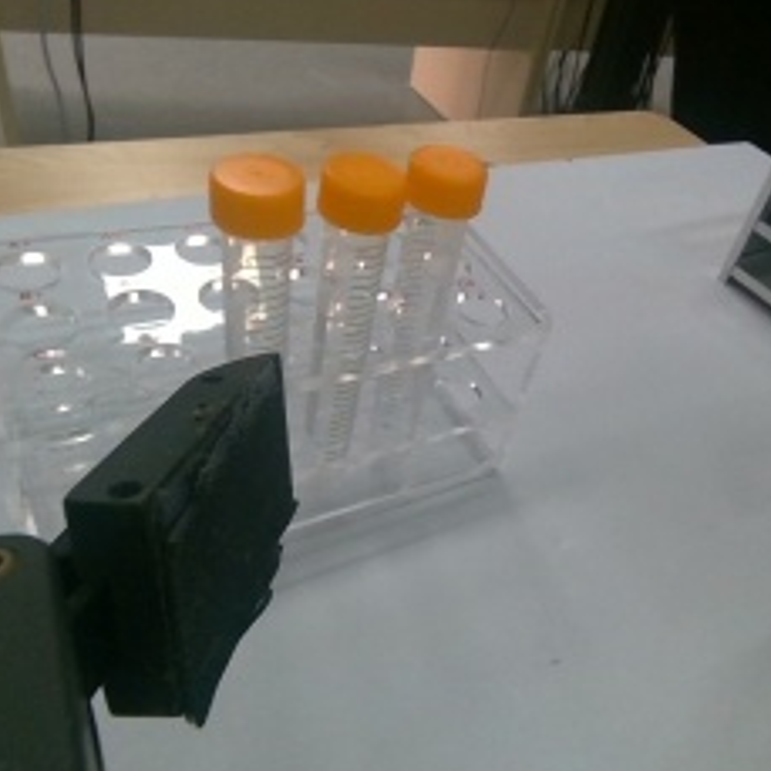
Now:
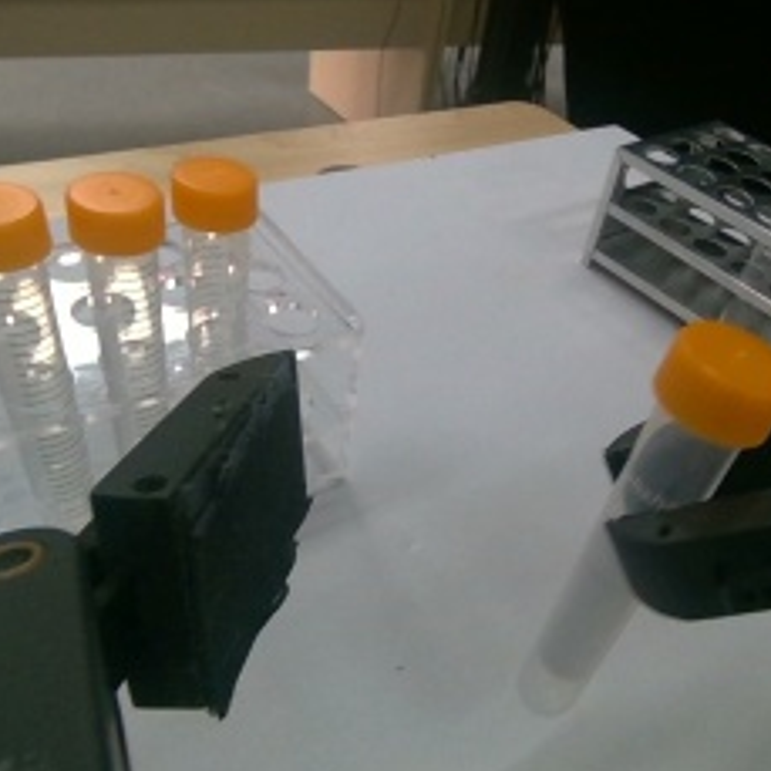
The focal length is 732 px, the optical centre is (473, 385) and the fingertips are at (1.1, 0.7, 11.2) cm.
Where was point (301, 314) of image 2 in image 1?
[487, 305]
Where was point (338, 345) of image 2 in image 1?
[520, 338]
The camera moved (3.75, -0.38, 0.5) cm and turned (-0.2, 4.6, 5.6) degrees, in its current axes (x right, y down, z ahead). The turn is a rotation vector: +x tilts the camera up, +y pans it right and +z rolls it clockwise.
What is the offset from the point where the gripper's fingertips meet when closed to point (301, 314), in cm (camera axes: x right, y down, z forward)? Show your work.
Same point in image 1: (487, 305)
Lens distortion: small
Without the rotation = (487, 305) rotated by (0.2, -4.6, -5.6) degrees = (420, 304)
Disparity in x = 420 - 301 = 119 px
Pixels from centre = 420 - 473 = -53 px
Depth = (focal length * move right - pixels from centre * move ahead) / disparity = (732 * 3.75 - (-53) * 0.5) / 119 = (2745 - (-26.5)) / 119 = 2771.5 / 119 = 23.3 cm
Right of the camera = (x - centre x) * depth / focal length = (301 - 473) * 23.3 / 732 = -5.5 cm
Down from the camera = (y - centre y) * depth / focal length = (314 - 385) * 23.3 / 732 = -2.3 cm
From the fingertips = (right, down, depth) - fingertips = (-5.5, -2.3, 23.3) - (1.1, 0.7, 11.2) = (-6.6, -3.0, 12.1) cm
Would closing now pinch that exact spot? no
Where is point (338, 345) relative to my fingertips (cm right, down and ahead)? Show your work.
Same point in image 1: (520, 338)
Lens distortion: small
Without the rotation = (520, 338) rotated by (0.2, -4.6, -5.6) degrees = (456, 334)
Disparity in x = 456 - 338 = 118 px
Pixels from centre = 456 - 473 = -17 px
Depth = (focal length * move right - pixels from centre * move ahead) / disparity = (732 * 3.75 - (-17) * 0.5) / 118 = (2745 - (-8.5)) / 118 = 2753.5 / 118 = 23.3 cm
Right of the camera = (x - centre x) * depth / focal length = (338 - 473) * 23.3 / 732 = -4.3 cm
Down from the camera = (y - centre y) * depth / focal length = (345 - 385) * 23.3 / 732 = -1.3 cm
From the fingertips = (right, down, depth) - fingertips = (-4.3, -1.3, 23.3) - (1.1, 0.7, 11.2) = (-5.4, -2.0, 12.1) cm
Would closing now pinch that exact spot? no
